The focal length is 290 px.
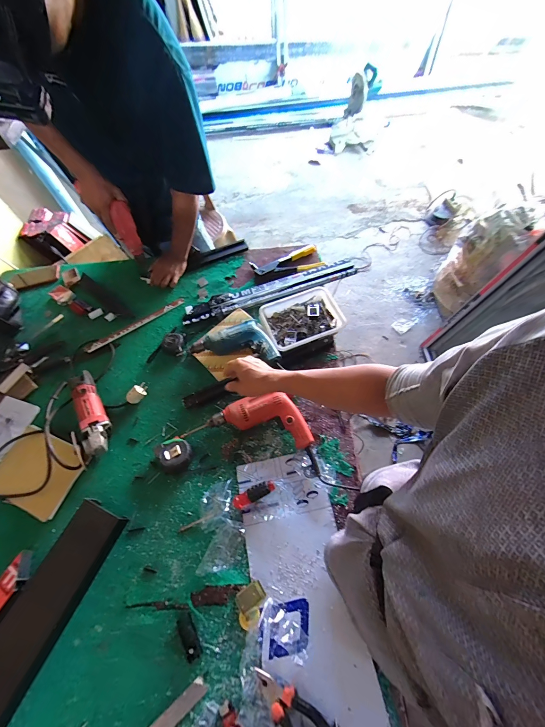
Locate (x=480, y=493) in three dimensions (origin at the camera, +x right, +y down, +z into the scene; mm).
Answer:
(158, 99, 221)

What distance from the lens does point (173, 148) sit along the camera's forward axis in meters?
0.699

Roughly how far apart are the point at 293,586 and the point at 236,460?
280 millimetres

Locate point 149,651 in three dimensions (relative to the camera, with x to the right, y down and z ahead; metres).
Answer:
(-0.235, 0.548, 0.551)

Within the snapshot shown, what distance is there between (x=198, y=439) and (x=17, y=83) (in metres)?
0.704

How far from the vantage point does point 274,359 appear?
76.4 centimetres

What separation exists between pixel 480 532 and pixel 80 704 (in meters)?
0.771

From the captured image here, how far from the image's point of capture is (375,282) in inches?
76.08

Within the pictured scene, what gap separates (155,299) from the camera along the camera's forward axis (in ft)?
3.261

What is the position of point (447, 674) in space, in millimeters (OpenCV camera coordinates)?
(134, 238, 221)

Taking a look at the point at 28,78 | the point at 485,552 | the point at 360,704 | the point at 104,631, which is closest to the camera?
the point at 485,552

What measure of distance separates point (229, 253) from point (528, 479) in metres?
1.083

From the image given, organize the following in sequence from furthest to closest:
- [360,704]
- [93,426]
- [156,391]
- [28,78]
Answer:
[156,391], [93,426], [360,704], [28,78]

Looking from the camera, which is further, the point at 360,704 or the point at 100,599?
the point at 100,599

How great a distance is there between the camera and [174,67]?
571mm

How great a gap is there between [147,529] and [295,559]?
0.336 metres

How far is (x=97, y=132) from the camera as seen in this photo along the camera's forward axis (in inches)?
26.63

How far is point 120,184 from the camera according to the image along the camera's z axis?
2.671ft

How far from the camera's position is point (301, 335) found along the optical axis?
33.65 inches

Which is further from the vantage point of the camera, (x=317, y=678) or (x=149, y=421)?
(x=149, y=421)

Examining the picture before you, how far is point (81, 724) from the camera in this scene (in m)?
0.511

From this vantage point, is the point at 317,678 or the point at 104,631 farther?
the point at 104,631

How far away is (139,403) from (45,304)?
1.863 ft
